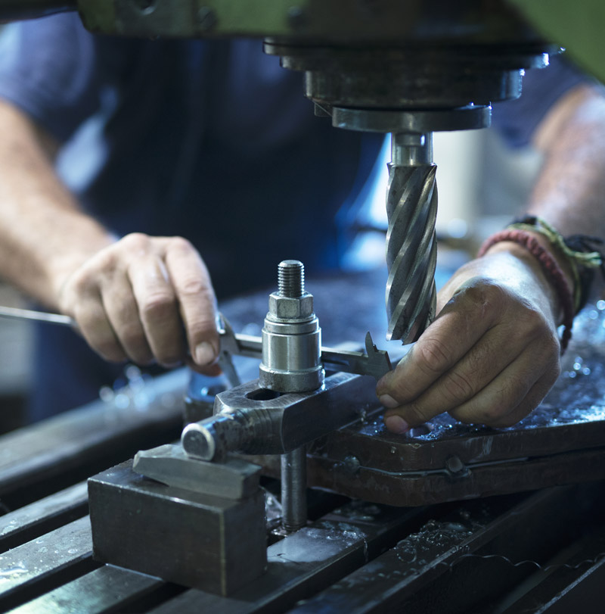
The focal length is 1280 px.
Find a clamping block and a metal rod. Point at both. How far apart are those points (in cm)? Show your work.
Clamping block: at (176, 531), depth ≈ 59.5 cm
Metal rod: at (294, 489), depth ≈ 66.0 cm
Difference in the image plane ≈ 5.6 cm
Depth difference = 66.0 − 59.5 = 6.5 cm
Straight-line distance = √(difference in the image plane² + depth difference²) = √(5.6² + 6.5²) = 8.6 cm
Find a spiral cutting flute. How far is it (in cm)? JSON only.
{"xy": [411, 235], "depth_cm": 64.6}
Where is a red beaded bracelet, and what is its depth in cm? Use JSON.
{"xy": [547, 269], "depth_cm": 76.5}
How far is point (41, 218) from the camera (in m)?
0.986
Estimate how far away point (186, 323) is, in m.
0.738
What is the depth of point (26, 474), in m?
0.779
